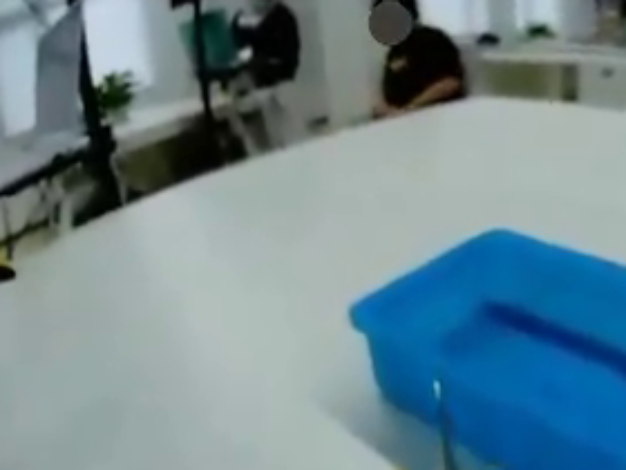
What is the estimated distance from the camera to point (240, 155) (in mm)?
2397

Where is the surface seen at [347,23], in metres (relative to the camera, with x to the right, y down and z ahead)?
(0.202, -1.767, 3.709)

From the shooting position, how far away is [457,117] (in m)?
0.912

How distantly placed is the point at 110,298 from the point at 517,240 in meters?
0.377

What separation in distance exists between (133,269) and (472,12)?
538.2 centimetres

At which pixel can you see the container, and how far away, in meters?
(555,354), 0.239 meters

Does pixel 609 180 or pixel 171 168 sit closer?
pixel 609 180

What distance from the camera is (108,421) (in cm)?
27.3

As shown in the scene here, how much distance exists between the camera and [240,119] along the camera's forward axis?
2312 mm

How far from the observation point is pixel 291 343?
0.315m

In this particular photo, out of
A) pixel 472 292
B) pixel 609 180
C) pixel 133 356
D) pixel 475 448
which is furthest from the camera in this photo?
pixel 609 180

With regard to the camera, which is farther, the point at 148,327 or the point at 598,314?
the point at 148,327

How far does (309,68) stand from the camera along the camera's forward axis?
438.4cm

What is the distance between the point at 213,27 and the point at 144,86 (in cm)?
262.7

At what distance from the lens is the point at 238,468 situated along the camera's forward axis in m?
0.222

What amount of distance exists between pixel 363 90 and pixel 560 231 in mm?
3671

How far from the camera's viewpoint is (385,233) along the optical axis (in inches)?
17.57

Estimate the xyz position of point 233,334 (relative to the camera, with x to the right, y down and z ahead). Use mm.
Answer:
(-60, 71, 339)
